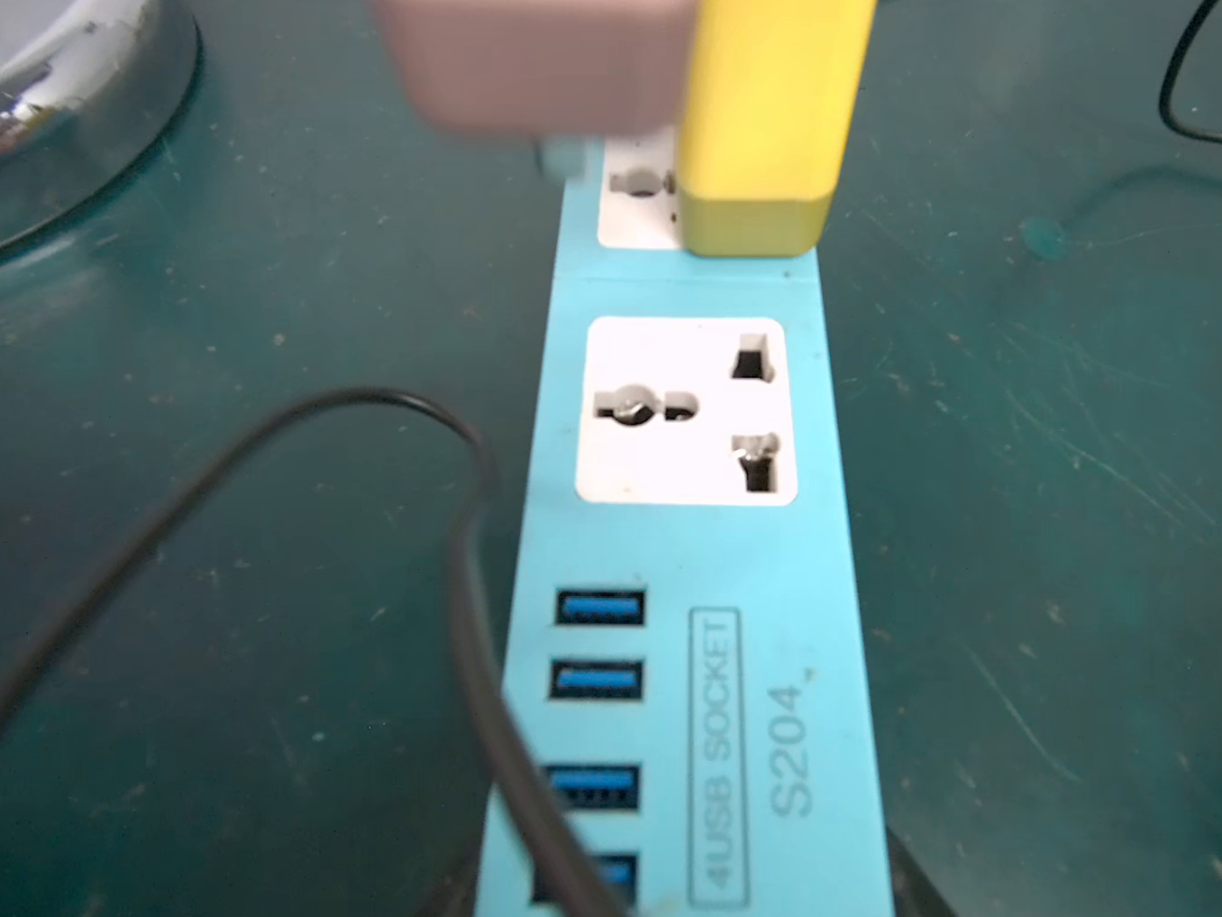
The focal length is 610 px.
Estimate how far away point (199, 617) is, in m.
0.102
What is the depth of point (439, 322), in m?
0.130
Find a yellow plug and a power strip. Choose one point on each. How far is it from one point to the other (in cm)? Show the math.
Yellow plug: pixel (780, 42), depth: about 7.9 cm
Power strip: pixel (685, 681), depth: about 7.6 cm
Gap in the image plane: about 7.8 cm
Depth gap = 7.9 - 7.6 = 0.3 cm
Total distance = sqrt(gap in the image plane^2 + depth gap^2) = sqrt(7.8^2 + 0.3^2) = 7.8 cm
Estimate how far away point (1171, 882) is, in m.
0.096
